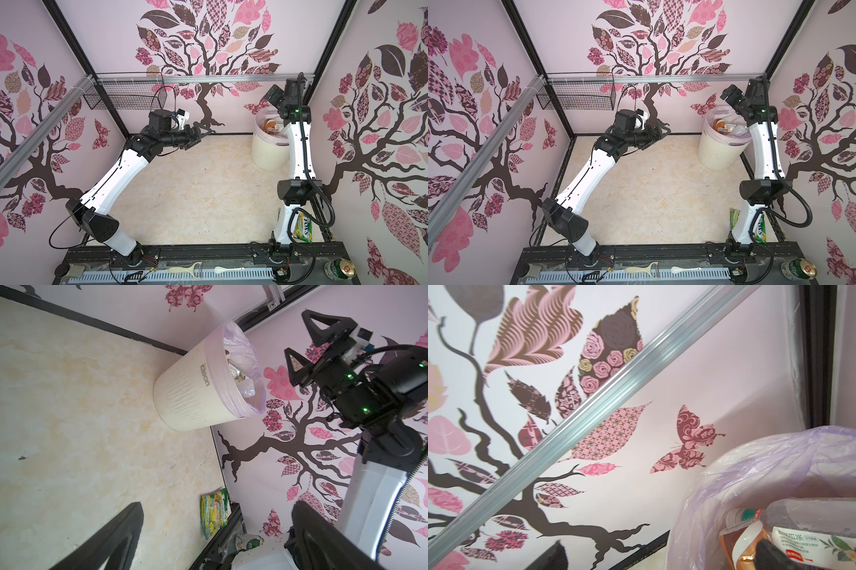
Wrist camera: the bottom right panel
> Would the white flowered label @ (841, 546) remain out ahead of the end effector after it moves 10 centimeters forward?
no
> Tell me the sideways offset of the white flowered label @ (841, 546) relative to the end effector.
17.5 centimeters to the right
